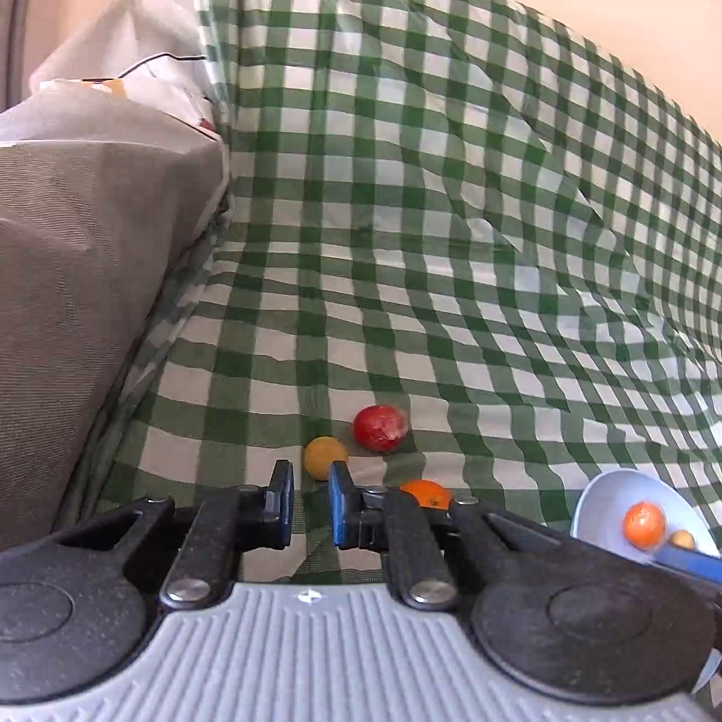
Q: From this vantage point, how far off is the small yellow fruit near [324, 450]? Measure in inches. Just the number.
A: 9.4
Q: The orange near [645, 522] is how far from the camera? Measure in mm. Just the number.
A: 217
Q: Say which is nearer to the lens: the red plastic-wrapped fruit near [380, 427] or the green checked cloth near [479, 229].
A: red plastic-wrapped fruit
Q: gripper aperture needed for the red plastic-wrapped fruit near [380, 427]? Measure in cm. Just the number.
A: 3.6
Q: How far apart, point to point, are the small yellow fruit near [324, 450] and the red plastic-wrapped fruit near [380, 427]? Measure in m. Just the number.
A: 0.043
